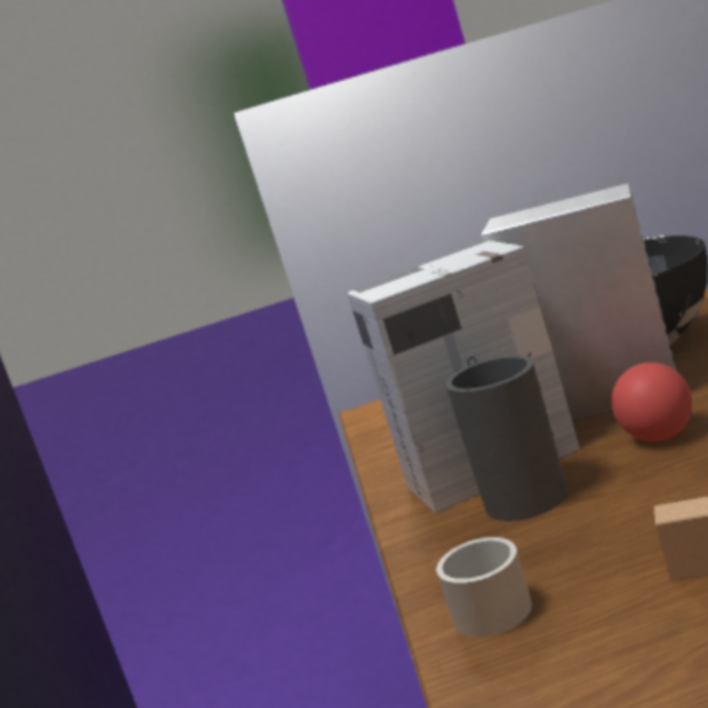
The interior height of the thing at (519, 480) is 0.095 m.
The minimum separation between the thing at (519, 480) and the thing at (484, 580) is 0.084 m.
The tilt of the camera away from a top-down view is 76°.
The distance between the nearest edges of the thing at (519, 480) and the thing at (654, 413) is 0.056 m.
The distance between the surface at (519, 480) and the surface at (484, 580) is 0.131 m.
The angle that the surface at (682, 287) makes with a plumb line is 11°.
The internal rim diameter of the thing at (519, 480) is 0.054 m.
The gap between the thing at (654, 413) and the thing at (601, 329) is 0.040 m.
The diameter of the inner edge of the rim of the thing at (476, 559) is 0.041 m.
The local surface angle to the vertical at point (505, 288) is 0°.
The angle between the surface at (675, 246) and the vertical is 4°.
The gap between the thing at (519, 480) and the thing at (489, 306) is 0.007 m.
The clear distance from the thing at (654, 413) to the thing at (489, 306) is 0.033 m.
